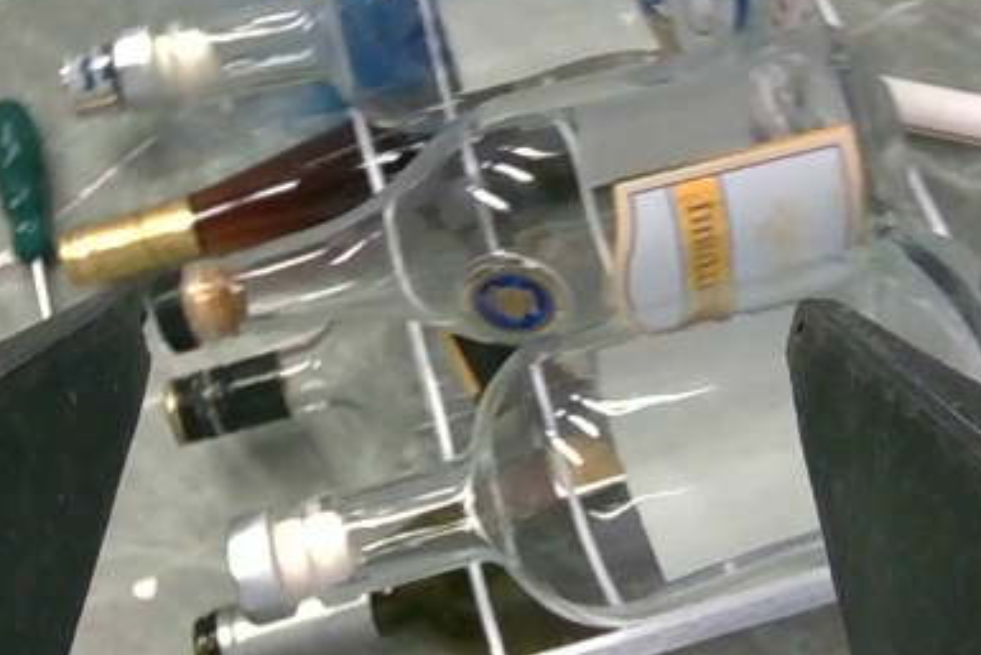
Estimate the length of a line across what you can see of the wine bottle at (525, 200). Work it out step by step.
Real size ≈ 7.9 cm
Edge pixels: (503, 103), (555, 331)
Apparent size = √((555 - 503)² + (331 - 103)²) = 234 px
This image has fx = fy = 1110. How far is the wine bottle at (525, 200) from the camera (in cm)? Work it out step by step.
Depth = focal length × real size / apparent size = 1110 × 7.9 / 234 = 37.5 cm
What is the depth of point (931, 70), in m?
0.59
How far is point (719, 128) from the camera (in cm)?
36.8
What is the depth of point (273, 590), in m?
0.32
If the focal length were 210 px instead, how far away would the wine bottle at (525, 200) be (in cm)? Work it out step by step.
Depth = focal length × real size / apparent size = 210 × 7.9 / 234 = 7.1 cm
